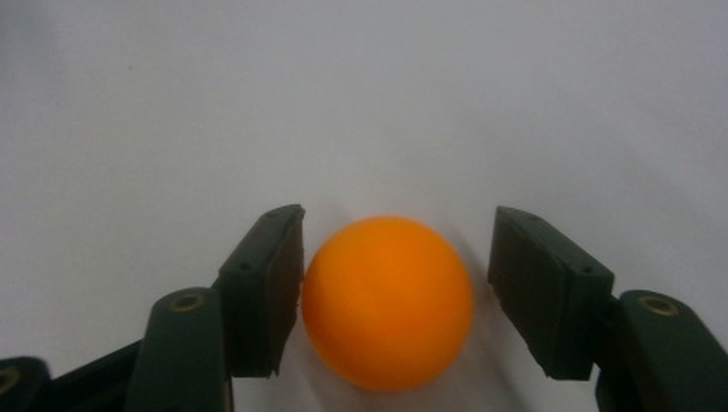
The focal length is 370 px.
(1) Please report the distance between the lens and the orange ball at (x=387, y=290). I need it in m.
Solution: 0.077 m
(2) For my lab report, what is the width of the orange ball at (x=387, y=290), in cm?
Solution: 3.6 cm
